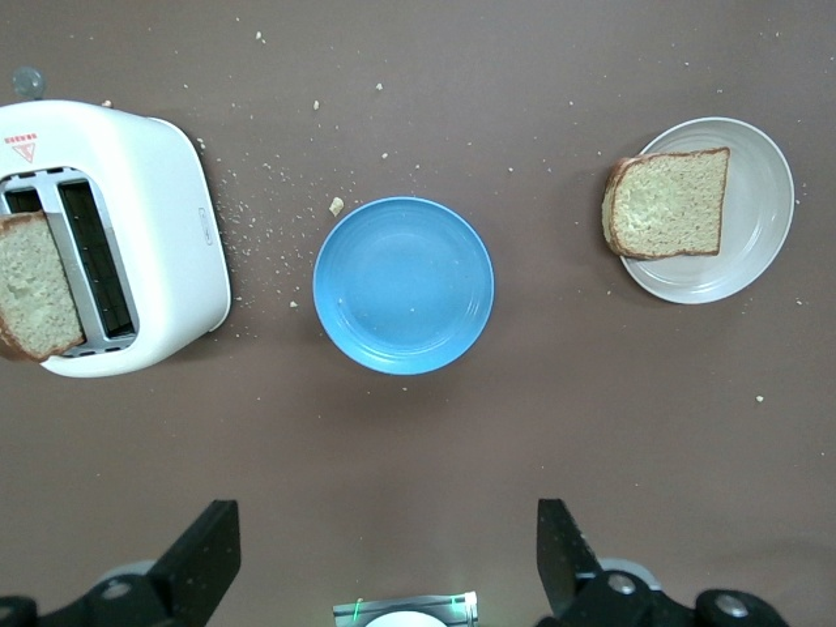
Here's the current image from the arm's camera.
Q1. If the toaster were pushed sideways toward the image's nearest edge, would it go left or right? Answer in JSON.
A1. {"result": "left"}

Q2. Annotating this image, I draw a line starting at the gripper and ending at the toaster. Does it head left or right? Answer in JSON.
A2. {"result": "left"}

